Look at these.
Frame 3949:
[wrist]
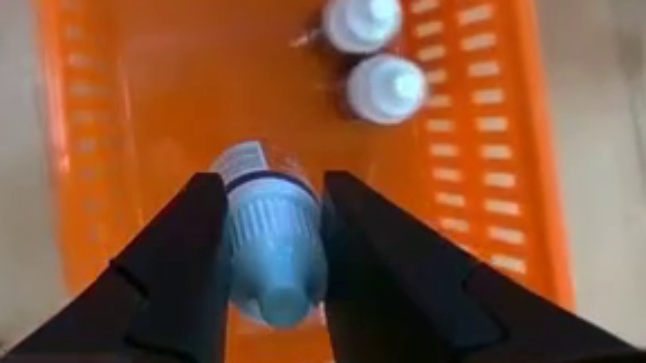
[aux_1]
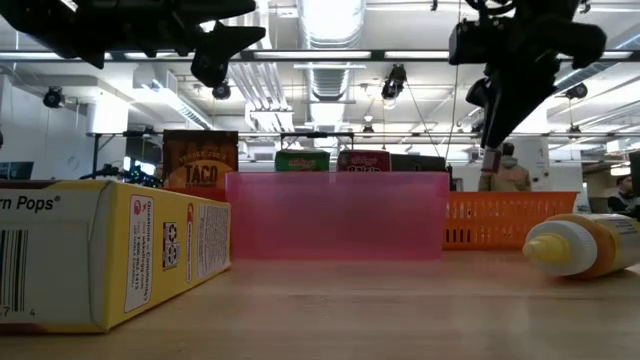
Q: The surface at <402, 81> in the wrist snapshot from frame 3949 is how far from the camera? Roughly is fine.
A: 7 inches.
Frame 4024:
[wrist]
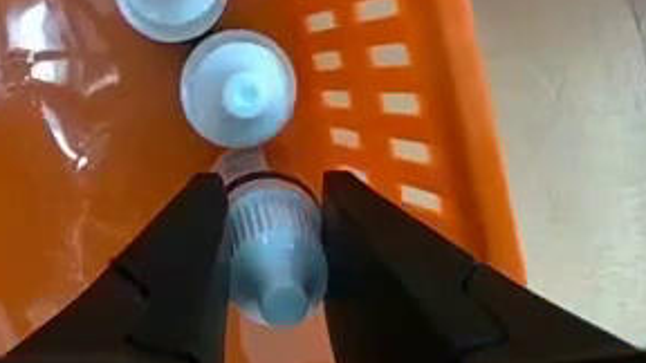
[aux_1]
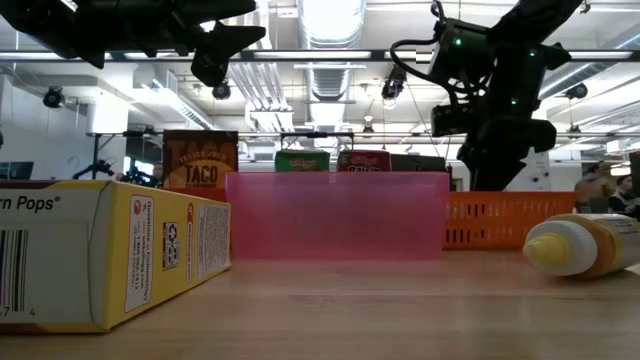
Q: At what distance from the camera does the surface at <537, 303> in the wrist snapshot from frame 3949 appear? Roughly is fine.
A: 3 inches.
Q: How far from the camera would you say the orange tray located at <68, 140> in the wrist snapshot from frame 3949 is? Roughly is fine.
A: 6 inches.
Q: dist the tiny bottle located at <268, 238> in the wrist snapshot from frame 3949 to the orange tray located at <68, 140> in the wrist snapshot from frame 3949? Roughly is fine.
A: 3 inches.
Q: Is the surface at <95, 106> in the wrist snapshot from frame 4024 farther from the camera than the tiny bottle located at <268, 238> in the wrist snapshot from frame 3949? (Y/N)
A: Y.
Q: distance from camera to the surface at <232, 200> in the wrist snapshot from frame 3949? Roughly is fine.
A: 4 inches.
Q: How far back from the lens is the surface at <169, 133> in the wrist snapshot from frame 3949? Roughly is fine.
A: 8 inches.
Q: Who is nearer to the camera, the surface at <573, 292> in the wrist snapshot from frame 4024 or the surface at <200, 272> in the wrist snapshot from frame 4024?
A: The surface at <200, 272> in the wrist snapshot from frame 4024.
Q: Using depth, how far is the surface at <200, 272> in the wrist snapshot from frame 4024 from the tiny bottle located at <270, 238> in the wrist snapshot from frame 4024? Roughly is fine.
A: 1 inch.
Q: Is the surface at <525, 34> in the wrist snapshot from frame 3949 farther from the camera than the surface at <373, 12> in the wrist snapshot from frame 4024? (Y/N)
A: Y.
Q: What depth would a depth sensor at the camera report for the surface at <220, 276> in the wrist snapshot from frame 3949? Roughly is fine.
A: 3 inches.
